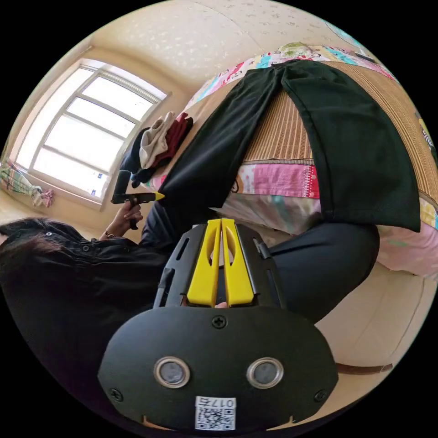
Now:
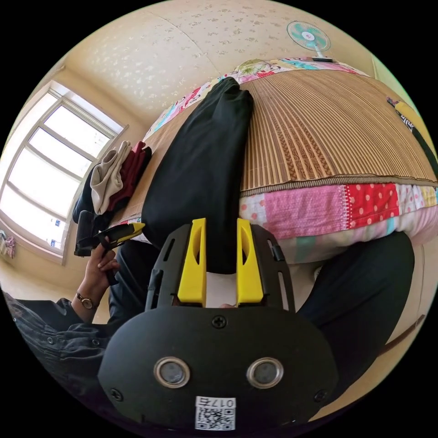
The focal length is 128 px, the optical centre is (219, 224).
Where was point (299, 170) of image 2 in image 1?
[282, 152]
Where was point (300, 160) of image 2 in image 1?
[286, 146]
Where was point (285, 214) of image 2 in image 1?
[265, 178]
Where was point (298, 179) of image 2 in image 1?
[278, 158]
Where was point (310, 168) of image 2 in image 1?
[290, 152]
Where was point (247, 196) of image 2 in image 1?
[246, 164]
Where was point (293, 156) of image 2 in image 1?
[283, 142]
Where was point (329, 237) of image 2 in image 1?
[293, 201]
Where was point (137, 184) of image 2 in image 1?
[179, 147]
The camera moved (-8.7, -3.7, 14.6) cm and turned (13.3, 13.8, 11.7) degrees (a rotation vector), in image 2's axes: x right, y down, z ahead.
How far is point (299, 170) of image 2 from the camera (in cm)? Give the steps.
Match in image 1: (282, 152)
Lens distortion: too large to triangulate
Depth by eye: about 18.8 cm
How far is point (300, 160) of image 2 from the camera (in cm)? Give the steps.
Match in image 1: (286, 146)
Lens distortion: too large to triangulate
Depth by eye: about 19.2 cm
